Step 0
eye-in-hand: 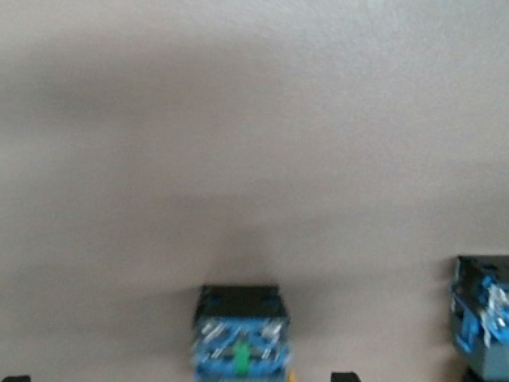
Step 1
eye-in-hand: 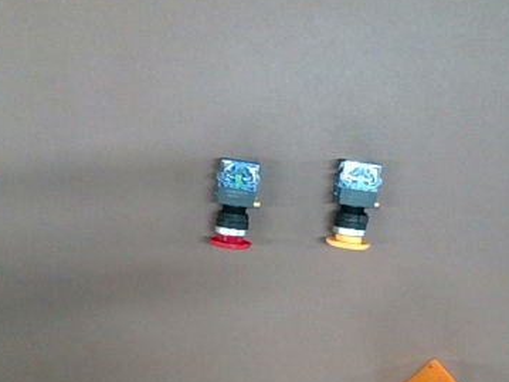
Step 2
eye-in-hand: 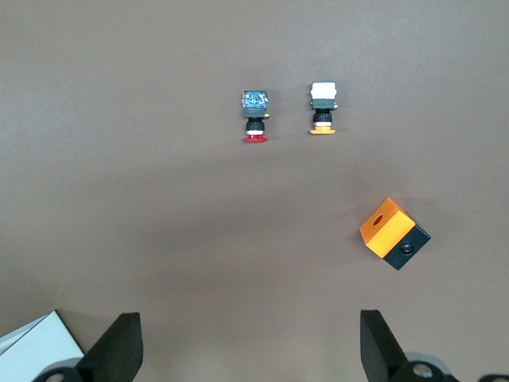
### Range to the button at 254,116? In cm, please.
Around 56.5 centimeters.

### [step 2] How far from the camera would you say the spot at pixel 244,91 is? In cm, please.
Around 58.2 centimeters.

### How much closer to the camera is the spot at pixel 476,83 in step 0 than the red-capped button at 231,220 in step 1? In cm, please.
28.3 centimeters.

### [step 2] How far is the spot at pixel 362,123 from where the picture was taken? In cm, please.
Around 57.1 centimeters.

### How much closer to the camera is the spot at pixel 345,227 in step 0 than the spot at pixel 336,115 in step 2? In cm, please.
37.3 centimeters.

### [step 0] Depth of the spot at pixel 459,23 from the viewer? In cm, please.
Around 18.2 centimeters.

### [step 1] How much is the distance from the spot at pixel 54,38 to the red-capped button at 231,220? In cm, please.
Around 21.4 centimeters.

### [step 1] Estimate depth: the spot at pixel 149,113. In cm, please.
Around 48.2 centimeters.

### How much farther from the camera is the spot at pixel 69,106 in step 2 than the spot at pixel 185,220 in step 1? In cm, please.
13.1 centimeters.

